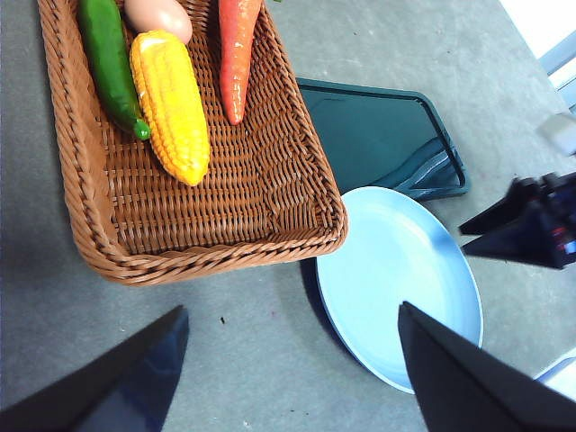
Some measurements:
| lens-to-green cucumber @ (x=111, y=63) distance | 0.313 m |
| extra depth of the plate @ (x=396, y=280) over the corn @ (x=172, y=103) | 0.114 m |
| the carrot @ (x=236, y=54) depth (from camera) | 0.373 m |
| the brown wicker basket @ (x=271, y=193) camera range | 0.365 m |
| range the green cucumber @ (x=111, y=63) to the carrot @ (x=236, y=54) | 0.109 m |
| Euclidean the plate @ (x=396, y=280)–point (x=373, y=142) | 0.175 m |
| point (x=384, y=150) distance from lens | 0.502 m |
